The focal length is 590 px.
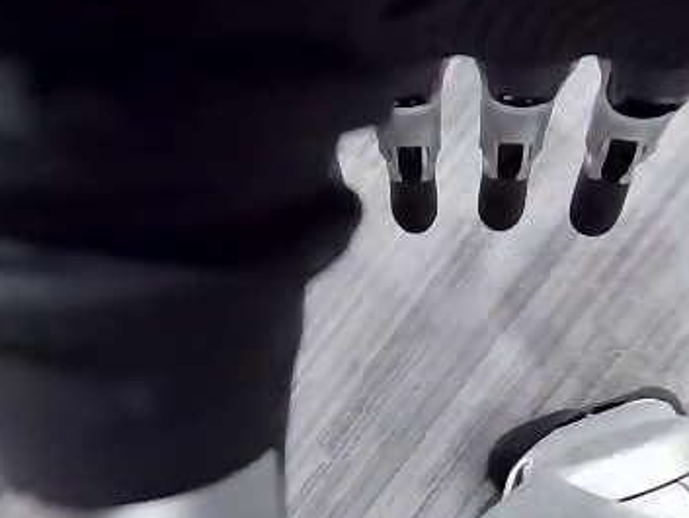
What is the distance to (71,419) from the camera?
68 mm

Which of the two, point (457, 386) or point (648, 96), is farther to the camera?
point (457, 386)

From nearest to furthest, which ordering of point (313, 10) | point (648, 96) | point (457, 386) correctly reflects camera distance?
point (313, 10)
point (648, 96)
point (457, 386)

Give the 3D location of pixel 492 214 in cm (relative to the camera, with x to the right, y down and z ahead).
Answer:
(4.8, -1.4, 19.1)

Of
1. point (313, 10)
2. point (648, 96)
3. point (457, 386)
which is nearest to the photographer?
point (313, 10)

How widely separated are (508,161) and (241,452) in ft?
0.38

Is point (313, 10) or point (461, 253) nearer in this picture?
point (313, 10)

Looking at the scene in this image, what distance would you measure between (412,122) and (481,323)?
1.599ft

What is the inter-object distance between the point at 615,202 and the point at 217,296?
0.14 metres

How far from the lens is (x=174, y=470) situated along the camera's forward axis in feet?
0.24

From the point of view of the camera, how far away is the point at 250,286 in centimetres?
6.5

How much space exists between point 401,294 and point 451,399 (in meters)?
0.13

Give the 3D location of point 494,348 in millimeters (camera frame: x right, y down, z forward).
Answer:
(155, 92, 595)

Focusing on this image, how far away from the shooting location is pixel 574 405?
547mm

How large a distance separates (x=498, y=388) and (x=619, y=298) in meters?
0.15

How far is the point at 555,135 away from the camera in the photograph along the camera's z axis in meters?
0.63

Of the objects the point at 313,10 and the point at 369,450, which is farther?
the point at 369,450

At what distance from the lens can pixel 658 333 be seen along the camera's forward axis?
0.54 metres

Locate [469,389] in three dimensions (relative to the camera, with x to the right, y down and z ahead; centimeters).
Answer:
(12.9, 13.5, 59.4)

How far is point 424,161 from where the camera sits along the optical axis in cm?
16.5

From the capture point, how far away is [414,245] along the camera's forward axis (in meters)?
0.66

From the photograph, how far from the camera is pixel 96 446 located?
0.07 metres
